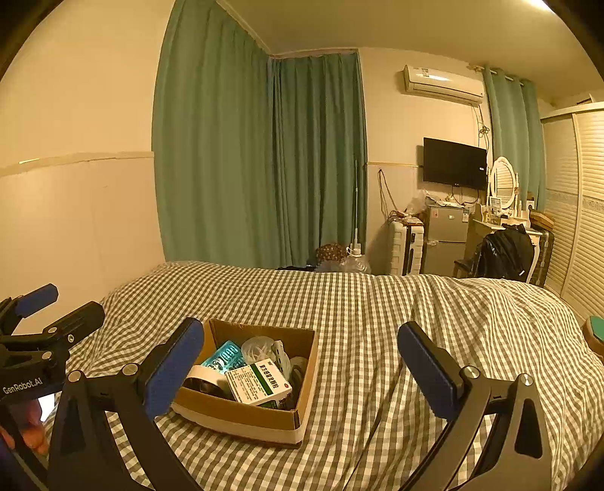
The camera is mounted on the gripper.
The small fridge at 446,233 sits 1738 mm from the camera.
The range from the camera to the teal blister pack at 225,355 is 397 mm.
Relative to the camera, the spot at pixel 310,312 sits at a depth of 596 mm.
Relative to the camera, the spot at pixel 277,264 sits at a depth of 2495 mm.
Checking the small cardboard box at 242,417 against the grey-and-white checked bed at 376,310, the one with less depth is the small cardboard box.
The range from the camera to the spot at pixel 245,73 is 1533 mm.
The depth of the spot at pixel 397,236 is 1808 mm.
